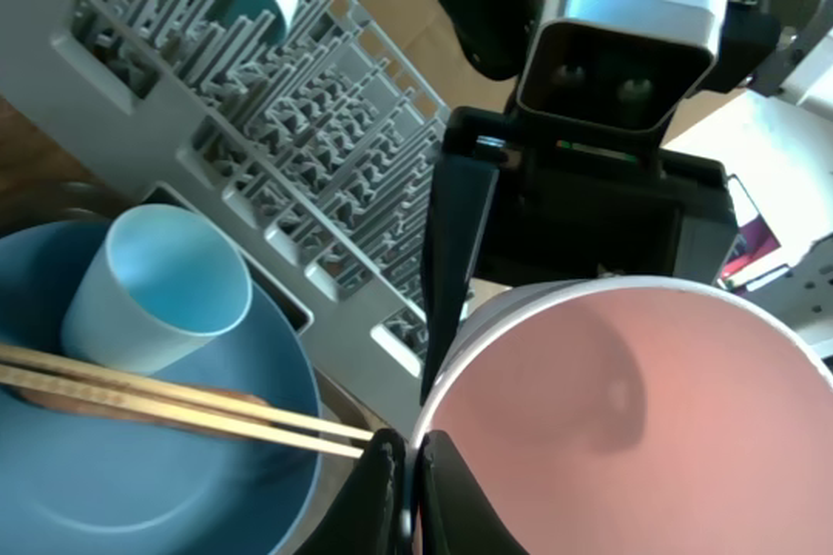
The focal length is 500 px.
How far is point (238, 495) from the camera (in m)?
0.29
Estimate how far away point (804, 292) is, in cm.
35.0
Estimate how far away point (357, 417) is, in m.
0.41
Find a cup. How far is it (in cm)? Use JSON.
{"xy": [162, 295], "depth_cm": 29.8}
